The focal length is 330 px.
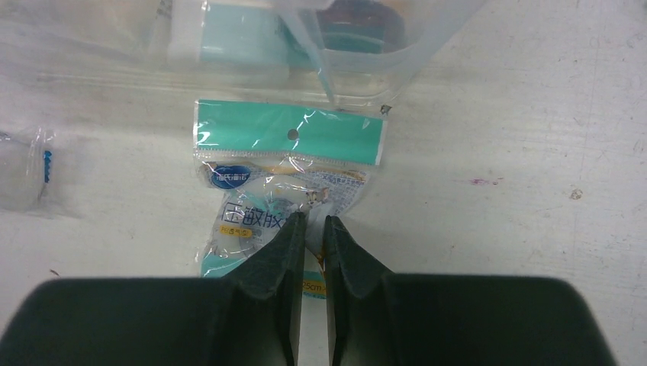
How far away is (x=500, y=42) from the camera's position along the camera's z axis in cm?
14.6

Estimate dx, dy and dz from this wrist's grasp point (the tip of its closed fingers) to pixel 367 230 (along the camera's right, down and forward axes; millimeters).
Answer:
(25, 4, 7)

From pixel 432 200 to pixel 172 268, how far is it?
131mm

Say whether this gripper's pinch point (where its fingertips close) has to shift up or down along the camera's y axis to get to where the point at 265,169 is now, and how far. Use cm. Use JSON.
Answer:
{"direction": "up", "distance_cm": 2.4}

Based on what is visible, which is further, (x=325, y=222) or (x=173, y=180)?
(x=173, y=180)

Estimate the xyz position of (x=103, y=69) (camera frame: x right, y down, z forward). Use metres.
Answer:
(-0.107, -0.056, 0.160)

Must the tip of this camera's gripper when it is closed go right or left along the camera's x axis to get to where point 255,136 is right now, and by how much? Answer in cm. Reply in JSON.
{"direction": "left", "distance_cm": 2.6}

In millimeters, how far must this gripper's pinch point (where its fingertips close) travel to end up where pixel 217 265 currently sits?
49

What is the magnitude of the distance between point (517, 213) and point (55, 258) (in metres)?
0.23

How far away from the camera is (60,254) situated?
0.17m

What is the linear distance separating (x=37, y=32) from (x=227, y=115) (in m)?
0.11

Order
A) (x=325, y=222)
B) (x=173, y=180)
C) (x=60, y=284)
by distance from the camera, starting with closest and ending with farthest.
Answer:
(x=60, y=284)
(x=325, y=222)
(x=173, y=180)

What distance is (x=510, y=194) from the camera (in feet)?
0.49

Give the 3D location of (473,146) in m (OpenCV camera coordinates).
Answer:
(0.069, -0.017, 0.150)

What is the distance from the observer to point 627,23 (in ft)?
0.47

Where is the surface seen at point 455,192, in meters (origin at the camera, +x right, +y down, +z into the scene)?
(0.062, 0.005, 0.152)

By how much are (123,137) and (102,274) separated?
0.07 m

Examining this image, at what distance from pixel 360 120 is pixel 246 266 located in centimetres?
8.5

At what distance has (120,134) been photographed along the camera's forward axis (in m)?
0.16

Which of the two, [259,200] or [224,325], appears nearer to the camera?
[224,325]

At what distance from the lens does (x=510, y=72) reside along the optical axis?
14.7cm

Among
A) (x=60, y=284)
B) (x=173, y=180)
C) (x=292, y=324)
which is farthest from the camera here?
(x=173, y=180)

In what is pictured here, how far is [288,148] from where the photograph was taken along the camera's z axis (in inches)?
5.74

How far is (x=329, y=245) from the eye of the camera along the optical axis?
0.11 m

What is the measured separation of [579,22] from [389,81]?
3.38 inches

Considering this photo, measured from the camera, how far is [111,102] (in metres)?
0.16

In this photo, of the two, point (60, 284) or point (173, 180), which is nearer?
point (60, 284)
